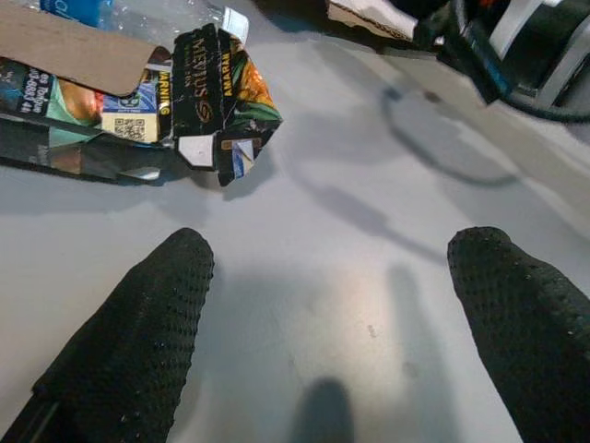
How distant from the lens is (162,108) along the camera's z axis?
0.14m

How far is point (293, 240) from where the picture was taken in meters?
0.15

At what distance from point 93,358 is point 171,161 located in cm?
10.6

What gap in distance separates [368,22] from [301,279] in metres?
0.22

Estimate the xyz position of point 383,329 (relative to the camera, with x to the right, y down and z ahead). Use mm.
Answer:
(32, 40, 137)

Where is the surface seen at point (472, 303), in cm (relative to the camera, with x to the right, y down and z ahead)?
(4.2, 2.0, 9.0)

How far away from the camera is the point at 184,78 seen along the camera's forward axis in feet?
0.48

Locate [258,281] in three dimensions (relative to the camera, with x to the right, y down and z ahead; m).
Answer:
(-0.014, 0.021, 0.132)

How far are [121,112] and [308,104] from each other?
108mm

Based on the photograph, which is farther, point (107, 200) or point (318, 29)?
point (318, 29)

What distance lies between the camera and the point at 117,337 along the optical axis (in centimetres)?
6.0

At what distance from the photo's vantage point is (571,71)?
187mm

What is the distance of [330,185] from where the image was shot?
177 millimetres

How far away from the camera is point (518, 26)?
0.19 metres

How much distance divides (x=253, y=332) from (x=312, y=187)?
75mm

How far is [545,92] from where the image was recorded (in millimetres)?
198

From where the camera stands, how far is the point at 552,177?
0.842ft

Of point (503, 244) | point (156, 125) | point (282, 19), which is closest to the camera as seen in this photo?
point (503, 244)

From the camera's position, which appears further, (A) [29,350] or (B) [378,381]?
(B) [378,381]

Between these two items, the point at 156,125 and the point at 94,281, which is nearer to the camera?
the point at 94,281

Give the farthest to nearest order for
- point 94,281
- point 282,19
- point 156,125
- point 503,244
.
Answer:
1. point 282,19
2. point 156,125
3. point 94,281
4. point 503,244

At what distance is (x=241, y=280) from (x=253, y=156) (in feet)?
0.14

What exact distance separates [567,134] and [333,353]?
0.31 m
